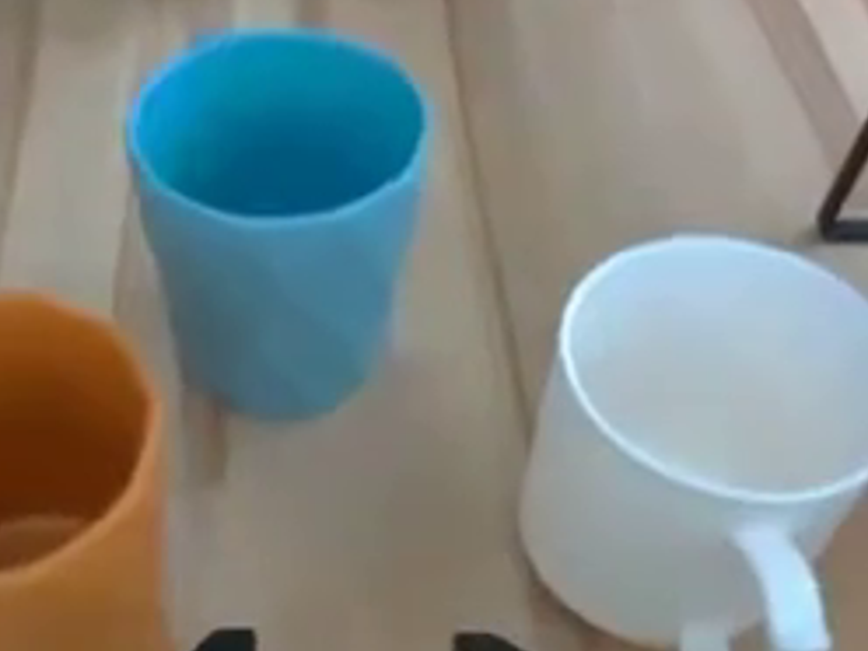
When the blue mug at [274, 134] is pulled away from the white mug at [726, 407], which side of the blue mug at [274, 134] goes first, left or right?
left
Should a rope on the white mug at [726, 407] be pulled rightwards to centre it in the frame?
no
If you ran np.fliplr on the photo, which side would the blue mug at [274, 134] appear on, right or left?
right
